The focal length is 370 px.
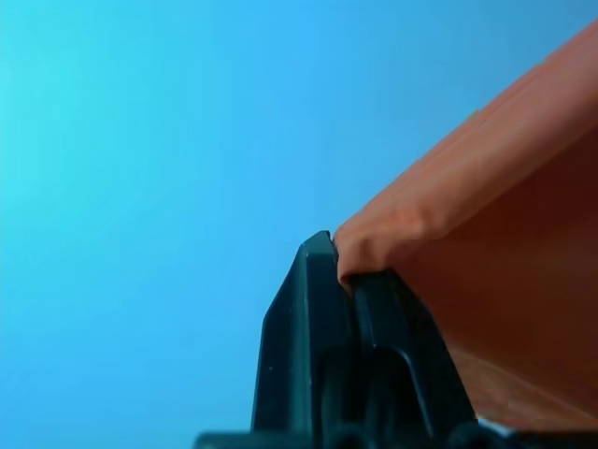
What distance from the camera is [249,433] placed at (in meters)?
0.052

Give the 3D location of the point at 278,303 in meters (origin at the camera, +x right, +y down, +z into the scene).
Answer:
(-0.004, 0.015, 0.070)

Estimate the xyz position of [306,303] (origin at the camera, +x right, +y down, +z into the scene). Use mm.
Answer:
(2, 14, 66)

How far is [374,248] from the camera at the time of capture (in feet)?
0.237

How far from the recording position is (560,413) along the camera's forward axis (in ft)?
0.364

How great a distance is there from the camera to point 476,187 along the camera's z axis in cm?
6.9

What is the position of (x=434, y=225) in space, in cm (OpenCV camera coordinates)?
(2.6, 0.0, 7.0)

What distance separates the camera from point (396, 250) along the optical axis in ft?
0.236

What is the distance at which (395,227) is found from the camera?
2.84 inches

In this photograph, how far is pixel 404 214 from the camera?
0.072 meters

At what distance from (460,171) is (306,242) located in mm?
35

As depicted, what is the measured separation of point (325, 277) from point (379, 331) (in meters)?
0.014

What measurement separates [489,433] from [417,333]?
1.8cm

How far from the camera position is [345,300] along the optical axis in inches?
2.65

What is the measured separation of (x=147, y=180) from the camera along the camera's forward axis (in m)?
0.508
